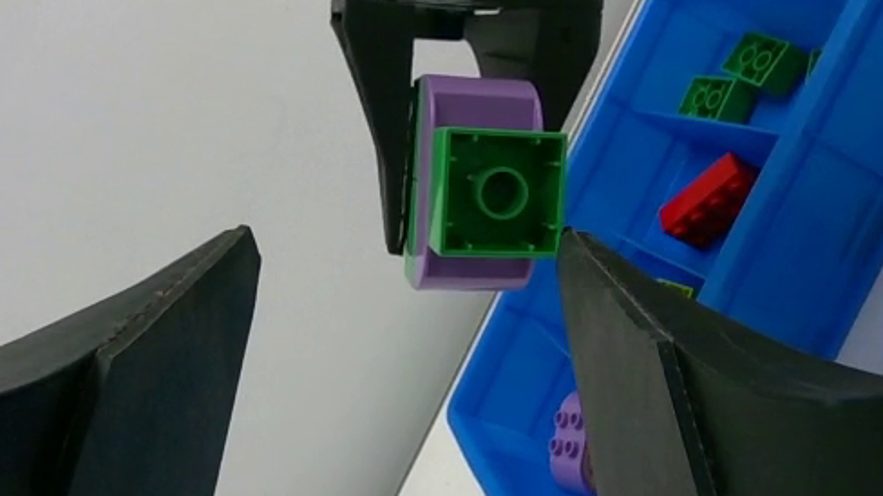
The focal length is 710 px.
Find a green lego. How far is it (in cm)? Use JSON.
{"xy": [766, 62], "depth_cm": 45.3}
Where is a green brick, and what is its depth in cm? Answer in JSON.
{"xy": [496, 180], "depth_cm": 18.1}
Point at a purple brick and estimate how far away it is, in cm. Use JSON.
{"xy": [569, 455], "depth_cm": 40.6}
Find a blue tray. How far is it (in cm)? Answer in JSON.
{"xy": [847, 149], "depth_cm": 32.7}
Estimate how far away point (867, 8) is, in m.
0.31
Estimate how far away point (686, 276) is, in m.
0.45
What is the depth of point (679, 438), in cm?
7.9
